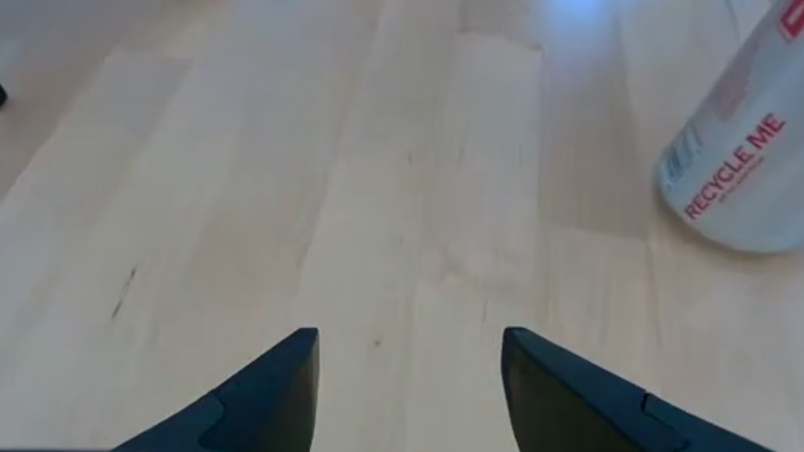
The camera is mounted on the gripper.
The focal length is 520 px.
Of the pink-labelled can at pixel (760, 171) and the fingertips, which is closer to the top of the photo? The pink-labelled can at pixel (760, 171)
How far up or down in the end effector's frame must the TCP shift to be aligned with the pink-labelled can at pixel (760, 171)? 2.3 cm up
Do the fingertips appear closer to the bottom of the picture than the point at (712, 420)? No
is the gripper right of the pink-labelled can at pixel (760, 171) No
